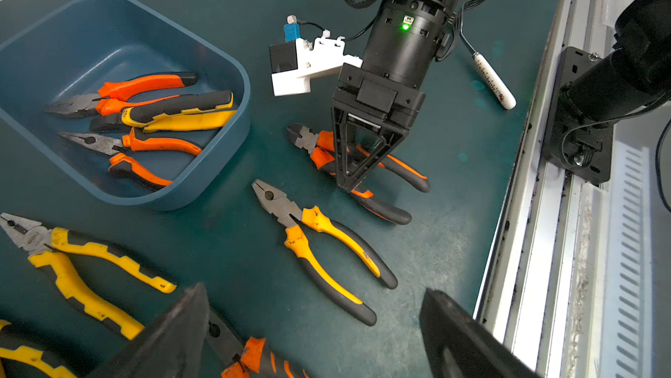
- Is the fingertip distance to the storage box @ [80, 26] shorter than 0.29 metres?
- Nope.
